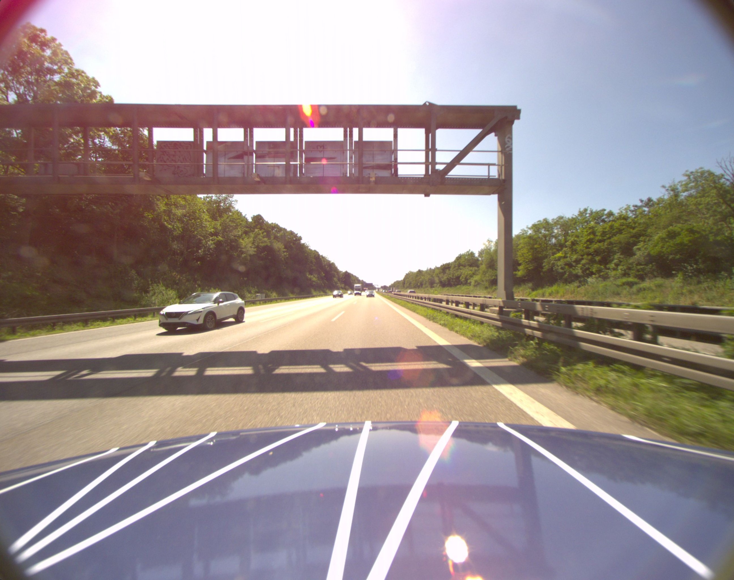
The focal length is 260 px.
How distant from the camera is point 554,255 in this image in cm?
4177

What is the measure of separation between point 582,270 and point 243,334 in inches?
1710

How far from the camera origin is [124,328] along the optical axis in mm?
13153

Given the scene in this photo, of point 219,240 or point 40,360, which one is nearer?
point 40,360

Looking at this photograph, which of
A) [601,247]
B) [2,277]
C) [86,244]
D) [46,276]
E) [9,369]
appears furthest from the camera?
[601,247]

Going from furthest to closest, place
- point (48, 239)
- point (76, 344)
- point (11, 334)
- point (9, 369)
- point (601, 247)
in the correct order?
point (601, 247) > point (48, 239) > point (11, 334) > point (76, 344) > point (9, 369)

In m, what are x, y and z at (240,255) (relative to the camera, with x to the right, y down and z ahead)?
(-21.08, -6.18, 42.57)

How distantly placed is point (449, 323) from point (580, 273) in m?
37.1

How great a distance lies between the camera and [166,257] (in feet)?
106

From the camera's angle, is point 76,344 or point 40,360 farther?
point 76,344

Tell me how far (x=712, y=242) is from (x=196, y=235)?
52479 millimetres

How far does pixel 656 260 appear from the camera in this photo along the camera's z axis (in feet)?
89.3

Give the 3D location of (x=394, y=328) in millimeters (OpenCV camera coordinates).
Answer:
(1065, 1462, 10646)

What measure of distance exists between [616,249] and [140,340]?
1839 inches

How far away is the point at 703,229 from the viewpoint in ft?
75.9

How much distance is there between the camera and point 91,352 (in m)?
7.75

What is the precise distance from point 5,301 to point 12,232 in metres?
9.28

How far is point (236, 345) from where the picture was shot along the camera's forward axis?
8.27 m

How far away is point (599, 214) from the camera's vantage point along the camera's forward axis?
46336 mm

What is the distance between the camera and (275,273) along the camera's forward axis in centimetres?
5848

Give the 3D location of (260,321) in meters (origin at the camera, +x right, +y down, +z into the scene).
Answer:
(-6.24, 1.62, 14.84)

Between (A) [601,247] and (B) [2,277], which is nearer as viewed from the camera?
(B) [2,277]

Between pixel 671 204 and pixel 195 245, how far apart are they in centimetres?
6708
